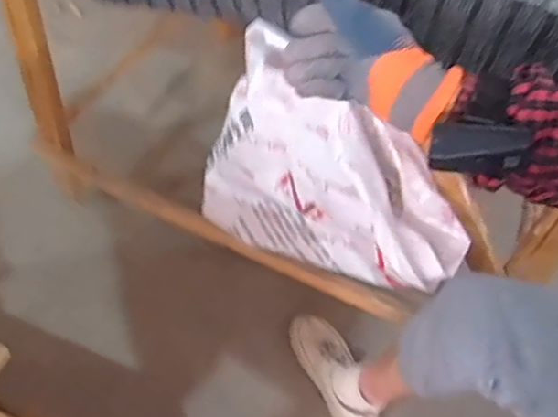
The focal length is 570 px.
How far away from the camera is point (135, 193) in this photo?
105.5 centimetres

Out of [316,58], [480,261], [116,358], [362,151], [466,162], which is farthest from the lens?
[116,358]

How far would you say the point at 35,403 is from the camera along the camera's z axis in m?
0.937

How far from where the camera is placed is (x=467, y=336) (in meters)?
0.678

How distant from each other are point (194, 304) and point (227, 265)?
4.13 inches

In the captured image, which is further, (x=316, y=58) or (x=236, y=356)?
(x=236, y=356)

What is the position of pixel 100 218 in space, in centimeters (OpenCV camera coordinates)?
(-37.2, 2.0, 117.7)

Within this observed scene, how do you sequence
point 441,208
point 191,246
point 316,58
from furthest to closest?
1. point 191,246
2. point 441,208
3. point 316,58

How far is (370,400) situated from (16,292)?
2.225 ft

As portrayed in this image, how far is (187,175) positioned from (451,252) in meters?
0.705

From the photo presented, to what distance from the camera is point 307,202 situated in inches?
31.75

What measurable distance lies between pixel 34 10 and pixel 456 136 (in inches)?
29.29

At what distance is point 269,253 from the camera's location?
997 mm

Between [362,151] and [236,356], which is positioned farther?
[236,356]

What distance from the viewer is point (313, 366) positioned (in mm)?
1017

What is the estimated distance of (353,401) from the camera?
962 millimetres

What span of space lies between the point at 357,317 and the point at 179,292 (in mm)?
346

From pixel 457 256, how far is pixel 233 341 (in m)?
0.493

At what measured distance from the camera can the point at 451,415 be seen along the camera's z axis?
40.13 inches

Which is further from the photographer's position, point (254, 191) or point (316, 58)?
point (254, 191)

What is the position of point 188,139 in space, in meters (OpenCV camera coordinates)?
(-0.207, -0.158, 1.306)

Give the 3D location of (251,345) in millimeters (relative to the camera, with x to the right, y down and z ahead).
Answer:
(-52, 255, 1064)

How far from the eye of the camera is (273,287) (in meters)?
1.133
